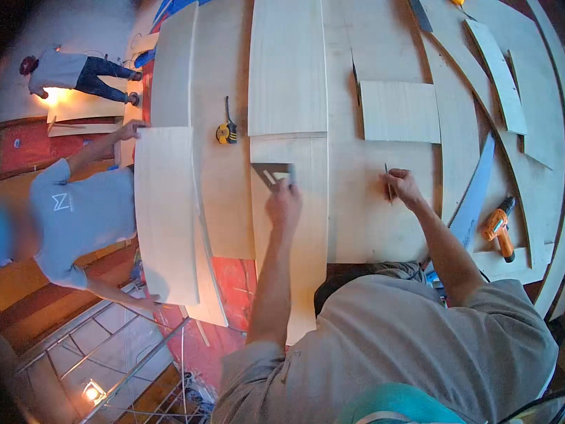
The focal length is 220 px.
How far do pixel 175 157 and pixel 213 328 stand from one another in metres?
2.075

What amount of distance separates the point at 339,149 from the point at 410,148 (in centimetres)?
22.0

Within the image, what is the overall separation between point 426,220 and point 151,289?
1105 mm

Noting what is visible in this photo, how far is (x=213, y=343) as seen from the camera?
218.8 centimetres

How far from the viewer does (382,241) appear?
0.630m

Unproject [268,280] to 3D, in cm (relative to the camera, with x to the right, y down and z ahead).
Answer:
(-3.4, 15.9, 48.7)

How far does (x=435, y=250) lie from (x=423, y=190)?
0.223 metres

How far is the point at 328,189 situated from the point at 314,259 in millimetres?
236

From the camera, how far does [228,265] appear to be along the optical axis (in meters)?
1.870

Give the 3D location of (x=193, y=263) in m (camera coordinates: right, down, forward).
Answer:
(-0.381, 0.215, 0.848)

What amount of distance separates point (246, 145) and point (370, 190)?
423 millimetres

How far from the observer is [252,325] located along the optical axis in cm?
43.3

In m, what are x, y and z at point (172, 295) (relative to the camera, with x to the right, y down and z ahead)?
(-0.503, 0.368, 0.839)

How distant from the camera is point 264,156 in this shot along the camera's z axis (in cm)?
67.7

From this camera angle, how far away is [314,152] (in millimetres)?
635

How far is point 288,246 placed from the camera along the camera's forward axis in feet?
1.765

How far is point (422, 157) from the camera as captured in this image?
540mm

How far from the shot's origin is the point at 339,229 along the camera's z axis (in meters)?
0.679
